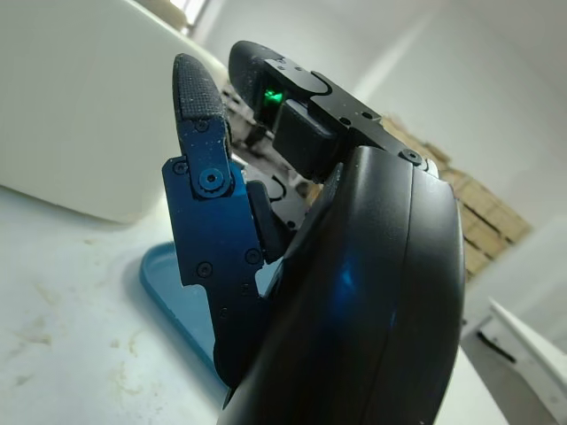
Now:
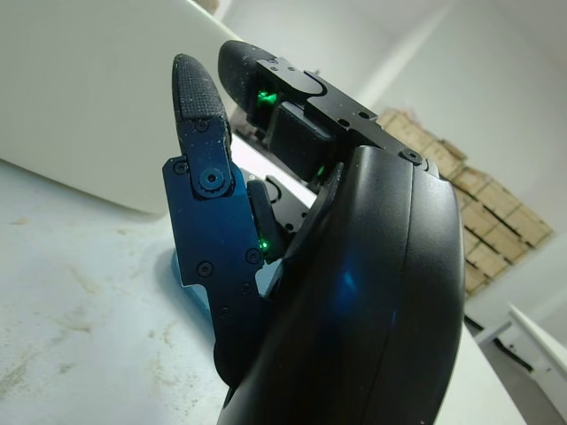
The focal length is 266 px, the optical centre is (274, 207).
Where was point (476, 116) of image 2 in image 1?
[454, 117]
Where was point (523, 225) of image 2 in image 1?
[502, 221]
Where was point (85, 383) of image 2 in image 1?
[44, 395]
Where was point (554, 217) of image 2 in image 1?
[531, 213]
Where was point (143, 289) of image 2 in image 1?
[109, 299]
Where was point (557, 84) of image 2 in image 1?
[532, 85]
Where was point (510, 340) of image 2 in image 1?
[493, 334]
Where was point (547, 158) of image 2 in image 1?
[523, 156]
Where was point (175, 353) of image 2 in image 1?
[140, 362]
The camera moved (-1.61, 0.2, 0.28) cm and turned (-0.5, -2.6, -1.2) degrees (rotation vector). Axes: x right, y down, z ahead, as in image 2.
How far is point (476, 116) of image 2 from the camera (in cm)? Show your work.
In image 1: (454, 117)
Lens distortion: small
Corrected for the turn = (454, 117) rotated by (0.5, 2.6, 1.2) degrees = (475, 115)
Parallax in x = 475 - 476 = -1 px, too small to triangulate
Depth ~ 284.5 cm
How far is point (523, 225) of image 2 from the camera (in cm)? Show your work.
In image 1: (502, 221)
Lens distortion: small
Corrected for the turn = (502, 221) rotated by (0.5, 2.6, 1.2) degrees = (523, 224)
Parallax in y = 224 - 225 = -1 px, too small to triangulate
Depth ~ 284.1 cm
